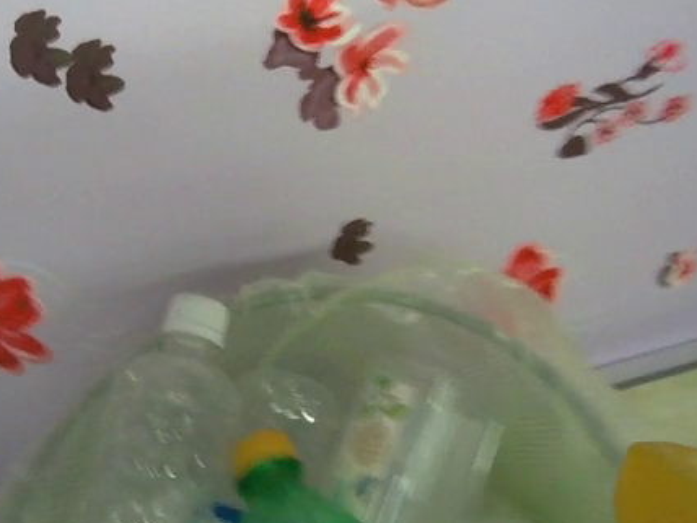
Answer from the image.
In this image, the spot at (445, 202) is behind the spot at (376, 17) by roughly 104 mm.
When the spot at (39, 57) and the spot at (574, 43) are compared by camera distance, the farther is the spot at (574, 43).
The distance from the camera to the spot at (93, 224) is 402 mm.
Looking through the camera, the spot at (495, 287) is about 327 mm away.
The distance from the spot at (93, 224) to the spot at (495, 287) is 253 mm.
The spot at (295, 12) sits 356 mm from the camera.
